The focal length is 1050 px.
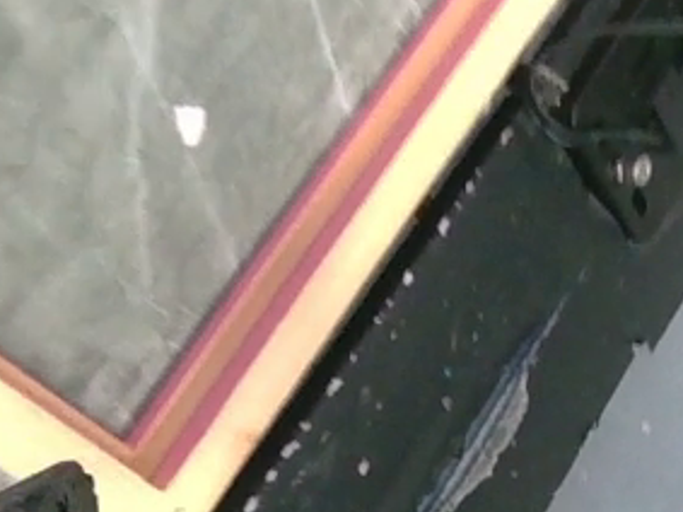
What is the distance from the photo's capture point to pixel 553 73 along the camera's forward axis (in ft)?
1.126

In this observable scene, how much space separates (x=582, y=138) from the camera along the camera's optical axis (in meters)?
0.351

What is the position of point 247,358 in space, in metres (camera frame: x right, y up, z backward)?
(-0.023, -0.026, -0.266)

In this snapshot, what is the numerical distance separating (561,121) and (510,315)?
66mm

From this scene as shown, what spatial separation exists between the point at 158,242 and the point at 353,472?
98 millimetres

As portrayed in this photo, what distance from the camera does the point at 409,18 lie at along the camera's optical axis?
30.9 centimetres

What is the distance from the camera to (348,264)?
28.0 centimetres

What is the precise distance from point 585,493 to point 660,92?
5.99 inches

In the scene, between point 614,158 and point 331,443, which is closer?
point 331,443

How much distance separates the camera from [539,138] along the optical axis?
0.348 m

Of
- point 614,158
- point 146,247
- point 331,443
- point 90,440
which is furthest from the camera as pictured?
point 614,158

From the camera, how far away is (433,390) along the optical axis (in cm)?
33.3

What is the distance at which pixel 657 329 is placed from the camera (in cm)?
40.3

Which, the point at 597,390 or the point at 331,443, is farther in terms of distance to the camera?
the point at 597,390

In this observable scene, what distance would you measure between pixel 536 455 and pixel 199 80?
18.2 cm

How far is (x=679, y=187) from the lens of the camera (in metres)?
0.390

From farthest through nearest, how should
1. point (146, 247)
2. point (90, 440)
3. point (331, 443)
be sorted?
point (331, 443) > point (146, 247) > point (90, 440)

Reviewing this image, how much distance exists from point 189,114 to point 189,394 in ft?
0.231

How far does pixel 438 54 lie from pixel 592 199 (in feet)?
0.304

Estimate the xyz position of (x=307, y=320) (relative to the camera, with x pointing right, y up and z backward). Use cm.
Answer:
(-0.8, -1.7, -27.4)

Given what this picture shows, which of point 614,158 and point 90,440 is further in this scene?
point 614,158

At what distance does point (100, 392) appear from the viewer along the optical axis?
263 mm

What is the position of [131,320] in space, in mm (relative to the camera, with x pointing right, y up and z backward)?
(-52, -16, -265)
